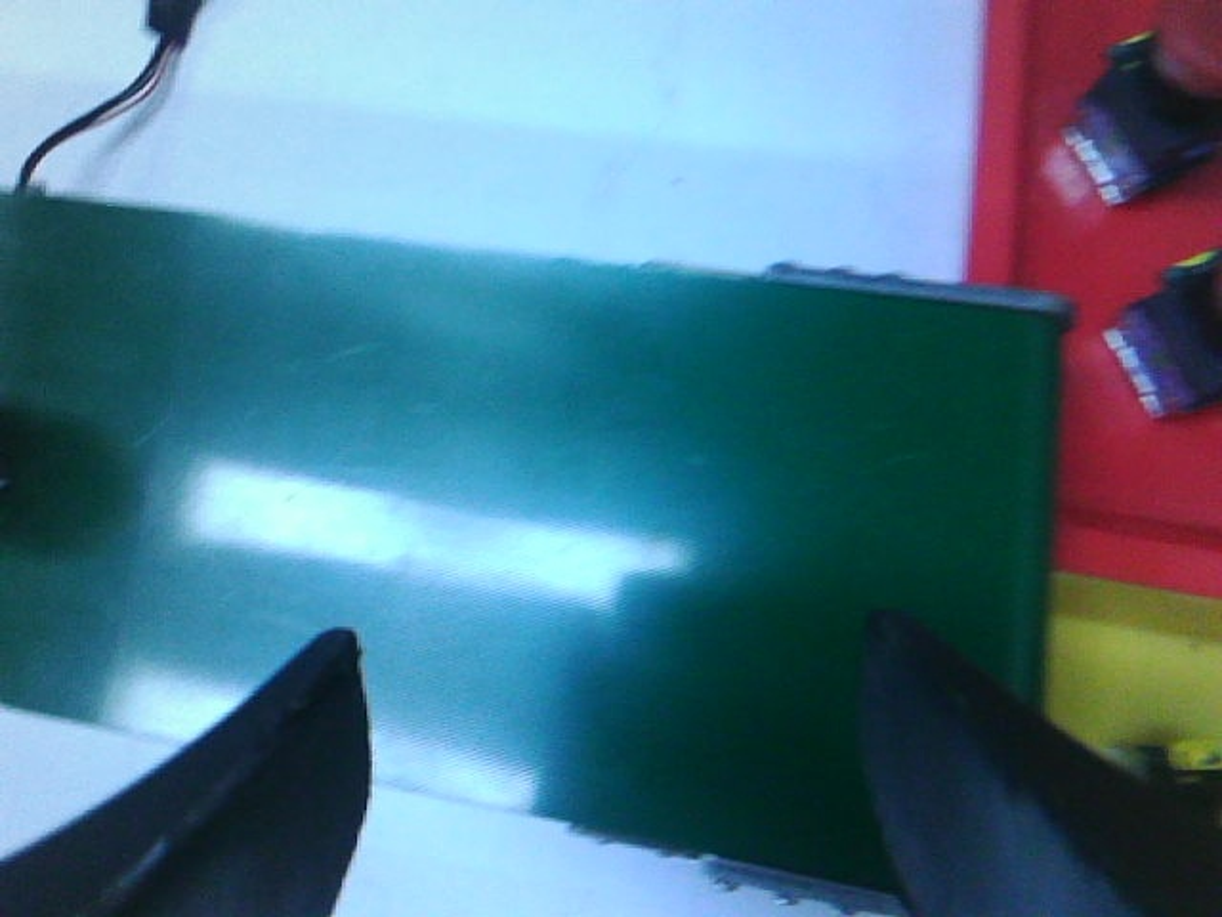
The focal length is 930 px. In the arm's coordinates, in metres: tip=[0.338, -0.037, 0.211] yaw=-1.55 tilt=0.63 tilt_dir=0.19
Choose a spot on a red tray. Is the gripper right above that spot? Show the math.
Red tray: pixel (1138, 520)
Going straight down, the gripper lands at: (679, 689)
Offset right in the picture ≈ 0.139 m
Offset up in the picture ≈ 0.046 m
Picture right, in the arm's axes = (cos(yaw), sin(yaw)) = (cos(-1.55), sin(-1.55)) = (0.021, -1.000)
Picture up, in the arm's axes = (-sin(yaw), cos(yaw)) = (1.000, 0.021)
Move = offset right × picture right + offset up × picture up = 0.139 × (0.021, -1.000) + 0.046 × (1.000, 0.021) = (0.049, -0.138) m
New position = tip + move = (0.338, -0.037) + (0.049, -0.138) = (0.387, -0.175) m
Length of the move = √(0.049² + (-0.138)²) = 0.146 m
Lined up (within 0.02 m)? 0.146 ≥ 0.02, so no
